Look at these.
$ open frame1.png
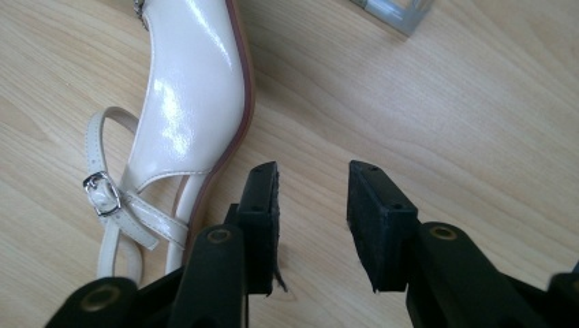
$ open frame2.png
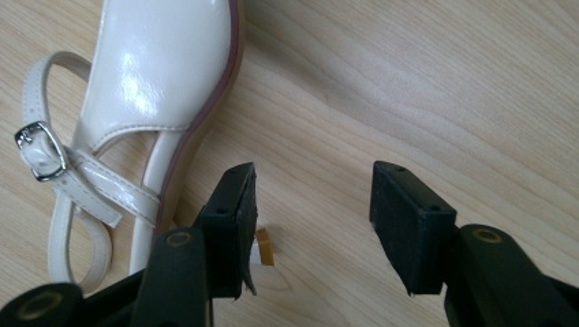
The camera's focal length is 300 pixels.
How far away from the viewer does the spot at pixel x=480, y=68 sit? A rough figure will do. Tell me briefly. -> 168 mm.
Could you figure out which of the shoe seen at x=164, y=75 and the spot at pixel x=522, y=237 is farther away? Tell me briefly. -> I think the spot at pixel x=522, y=237.
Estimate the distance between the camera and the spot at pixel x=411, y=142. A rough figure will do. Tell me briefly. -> 168 mm, roughly.
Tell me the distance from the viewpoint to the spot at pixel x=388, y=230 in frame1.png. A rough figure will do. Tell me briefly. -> Approximately 72 mm.
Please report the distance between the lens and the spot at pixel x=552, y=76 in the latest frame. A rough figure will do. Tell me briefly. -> It's about 168 mm away.
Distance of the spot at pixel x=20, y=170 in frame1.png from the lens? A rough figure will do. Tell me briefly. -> Maybe 197 mm.
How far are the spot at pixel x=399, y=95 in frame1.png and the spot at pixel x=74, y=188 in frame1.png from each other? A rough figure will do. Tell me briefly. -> Just about 224 mm.
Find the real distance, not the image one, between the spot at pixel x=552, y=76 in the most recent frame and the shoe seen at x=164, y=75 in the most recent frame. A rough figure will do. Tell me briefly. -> ~205 mm
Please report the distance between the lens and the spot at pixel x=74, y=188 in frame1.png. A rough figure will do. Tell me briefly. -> Somewhere near 196 mm.
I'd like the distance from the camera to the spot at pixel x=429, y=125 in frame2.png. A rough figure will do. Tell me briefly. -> Its depth is about 168 mm.
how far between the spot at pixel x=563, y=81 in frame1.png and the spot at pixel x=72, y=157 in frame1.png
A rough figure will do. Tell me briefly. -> It's about 328 mm.
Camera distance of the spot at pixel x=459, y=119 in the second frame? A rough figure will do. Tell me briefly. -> Estimated at 168 mm.
